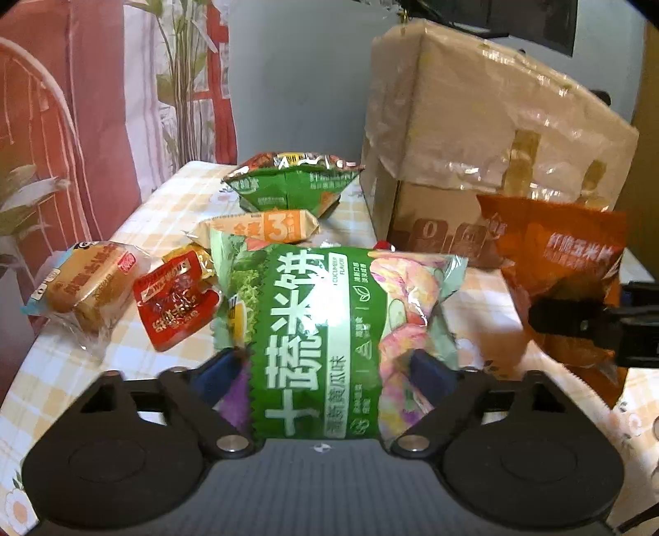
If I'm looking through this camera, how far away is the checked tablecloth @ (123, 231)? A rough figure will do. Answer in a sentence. In camera coordinates, the checked tablecloth @ (123, 231) has a depth of 32 centimetres.
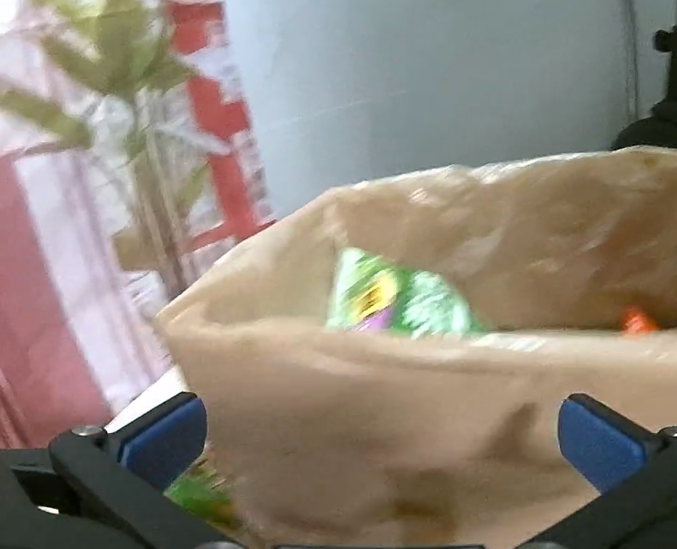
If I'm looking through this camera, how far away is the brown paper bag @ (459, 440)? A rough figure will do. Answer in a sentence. In camera coordinates, the brown paper bag @ (459, 440) has a depth of 19 centimetres.
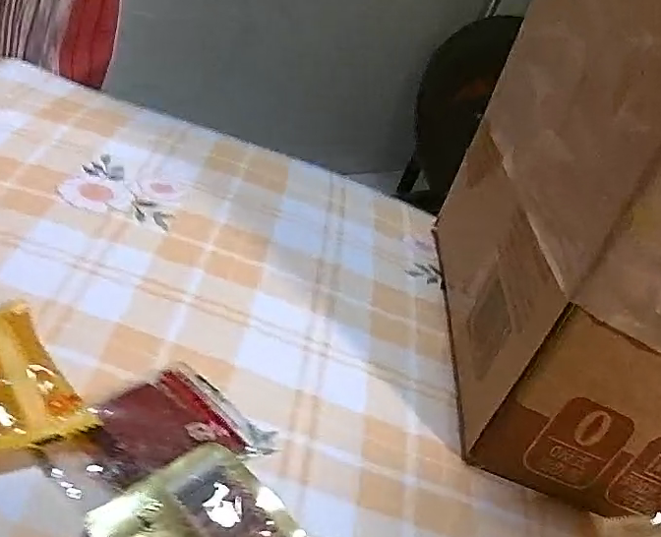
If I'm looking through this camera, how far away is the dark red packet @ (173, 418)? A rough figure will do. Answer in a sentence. In camera coordinates, the dark red packet @ (173, 418) has a depth of 25 centimetres.
